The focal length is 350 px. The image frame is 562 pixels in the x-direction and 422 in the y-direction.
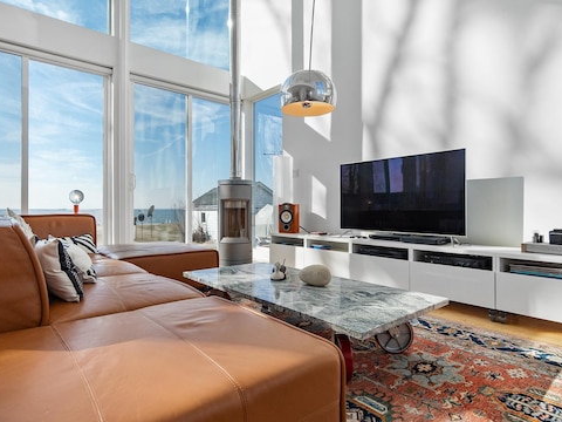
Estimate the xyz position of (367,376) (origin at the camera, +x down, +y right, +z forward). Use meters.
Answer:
(0.78, 0.40, 1.66)

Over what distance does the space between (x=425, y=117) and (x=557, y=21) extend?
1117 millimetres

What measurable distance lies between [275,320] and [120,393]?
2.08 ft

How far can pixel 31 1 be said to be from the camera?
12.6 ft

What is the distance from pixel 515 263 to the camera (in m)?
2.54

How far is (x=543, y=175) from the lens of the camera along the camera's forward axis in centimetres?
272

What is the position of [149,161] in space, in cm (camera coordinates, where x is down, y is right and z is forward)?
(-69, -183, 479)

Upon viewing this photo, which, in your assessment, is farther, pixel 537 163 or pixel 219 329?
pixel 537 163

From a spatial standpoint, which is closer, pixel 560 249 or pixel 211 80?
pixel 560 249

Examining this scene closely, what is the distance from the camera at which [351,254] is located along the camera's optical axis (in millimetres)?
3520

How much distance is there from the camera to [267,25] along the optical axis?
17.2 ft

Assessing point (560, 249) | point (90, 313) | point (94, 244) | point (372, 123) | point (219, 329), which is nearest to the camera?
point (219, 329)

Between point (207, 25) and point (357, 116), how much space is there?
119 inches

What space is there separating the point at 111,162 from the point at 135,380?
13.7ft

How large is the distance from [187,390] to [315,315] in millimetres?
796

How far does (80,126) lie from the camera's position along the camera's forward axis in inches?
167

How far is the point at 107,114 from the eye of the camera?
175 inches

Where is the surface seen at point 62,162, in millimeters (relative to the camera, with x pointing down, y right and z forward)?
(-580, -2611, 4086)

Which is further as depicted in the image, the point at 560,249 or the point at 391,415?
the point at 560,249

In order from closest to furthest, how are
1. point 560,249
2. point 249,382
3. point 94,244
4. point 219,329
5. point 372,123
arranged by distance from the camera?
point 249,382 < point 219,329 < point 560,249 < point 94,244 < point 372,123

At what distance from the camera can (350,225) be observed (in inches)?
151

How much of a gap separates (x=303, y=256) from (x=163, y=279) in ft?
7.34

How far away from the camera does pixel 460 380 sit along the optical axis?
1659 mm
